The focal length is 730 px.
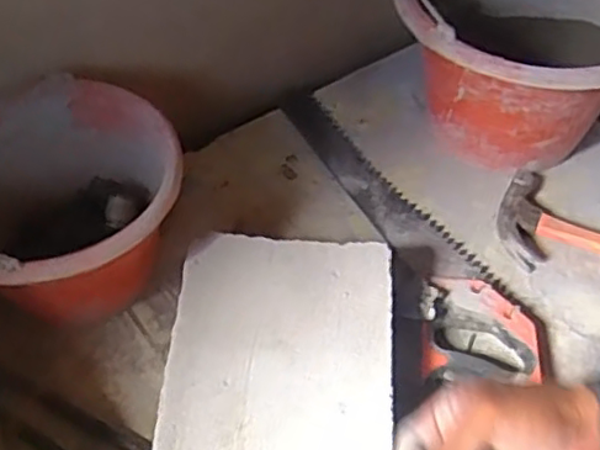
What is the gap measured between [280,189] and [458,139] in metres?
0.22

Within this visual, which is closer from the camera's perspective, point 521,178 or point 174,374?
point 174,374

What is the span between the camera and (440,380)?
69.3 centimetres

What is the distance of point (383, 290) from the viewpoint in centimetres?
68.5

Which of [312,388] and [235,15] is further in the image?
[235,15]

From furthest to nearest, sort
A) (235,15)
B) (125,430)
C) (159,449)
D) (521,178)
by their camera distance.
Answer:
(235,15), (521,178), (125,430), (159,449)

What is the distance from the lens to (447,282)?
0.77 m

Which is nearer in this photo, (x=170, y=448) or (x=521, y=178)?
(x=170, y=448)

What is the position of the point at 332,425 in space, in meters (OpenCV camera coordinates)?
(0.027, 0.168, 0.608)

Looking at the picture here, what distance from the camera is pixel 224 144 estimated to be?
3.059 feet

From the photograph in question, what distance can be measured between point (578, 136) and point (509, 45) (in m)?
0.18

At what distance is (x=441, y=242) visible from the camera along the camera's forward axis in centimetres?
82.3

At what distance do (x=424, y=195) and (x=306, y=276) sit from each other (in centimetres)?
24.9

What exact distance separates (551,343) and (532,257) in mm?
106

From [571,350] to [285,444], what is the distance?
32.0 cm

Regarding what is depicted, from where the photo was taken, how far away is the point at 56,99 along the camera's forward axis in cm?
77.2

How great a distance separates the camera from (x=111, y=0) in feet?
2.85

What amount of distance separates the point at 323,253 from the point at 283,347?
0.349 ft

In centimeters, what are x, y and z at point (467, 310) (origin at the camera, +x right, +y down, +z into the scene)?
(17.1, 8.7, 74.1)

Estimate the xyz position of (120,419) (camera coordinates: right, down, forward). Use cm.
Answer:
(-17.2, 18.7, 70.1)

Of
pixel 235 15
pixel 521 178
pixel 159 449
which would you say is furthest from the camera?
pixel 235 15

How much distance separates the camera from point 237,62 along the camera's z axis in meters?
1.03

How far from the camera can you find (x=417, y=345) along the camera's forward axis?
2.363ft
